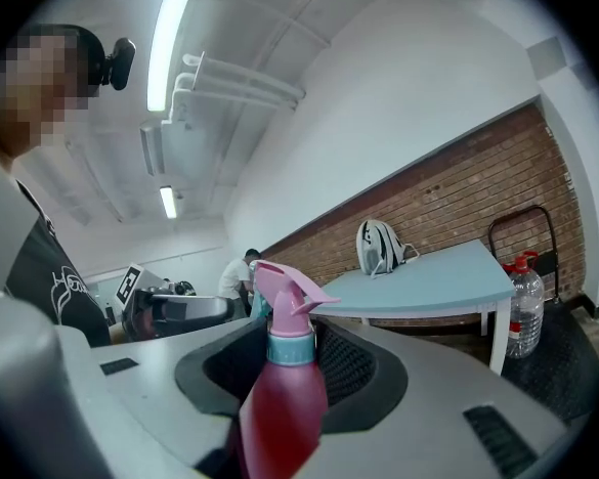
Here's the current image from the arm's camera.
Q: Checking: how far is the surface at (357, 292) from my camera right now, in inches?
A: 35 inches
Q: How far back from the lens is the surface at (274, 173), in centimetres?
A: 209 centimetres
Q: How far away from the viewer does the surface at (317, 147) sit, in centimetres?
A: 148 centimetres
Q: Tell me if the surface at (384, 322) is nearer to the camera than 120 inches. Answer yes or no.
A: yes
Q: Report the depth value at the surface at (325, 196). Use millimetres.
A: 1534 millimetres
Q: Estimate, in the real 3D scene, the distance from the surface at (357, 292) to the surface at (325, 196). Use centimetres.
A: 100 centimetres
